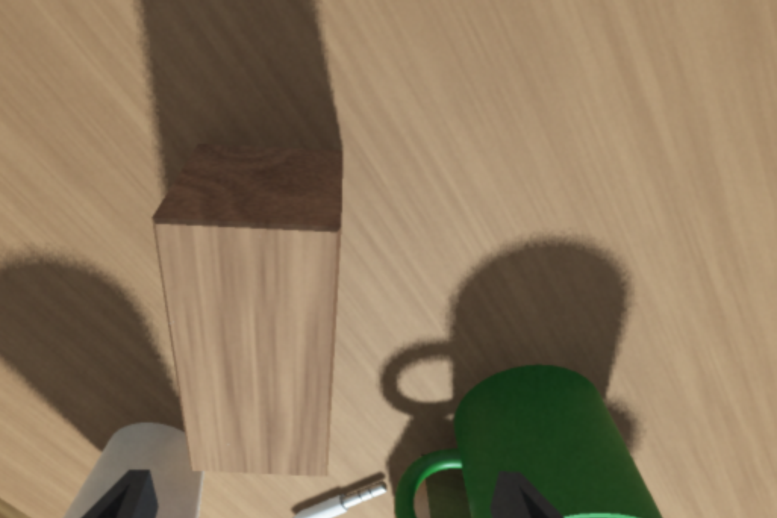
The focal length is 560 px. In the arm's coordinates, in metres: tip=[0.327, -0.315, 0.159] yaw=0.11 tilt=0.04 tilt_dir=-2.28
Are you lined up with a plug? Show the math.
Plug: at (335, 506)
Spot straight below the gripper: (332, 316)
Offset right in the picture ≈ 0.004 m
Offset up in the picture ≈ -0.192 m
Picture right, in the arm's axes = (cos(yaw), sin(yaw)) = (cos(0.11), sin(0.11)) = (0.994, 0.110)
Picture up, in the arm's axes = (-sin(yaw), cos(yaw)) = (-0.110, 0.994)
Move = offset right * picture right + offset up * picture up = 0.004 * (0.994, 0.110) + (-0.192) * (-0.110, 0.994) = (0.025, -0.190) m
Target = tip + move = (0.327, -0.315) + (0.025, -0.190) = (0.352, -0.505) m
Length of the move = sqrt(0.025^2 + (-0.190)^2) = 0.192 m
Lined up (within 0.02 m)? 0.192 >= 0.02, so no
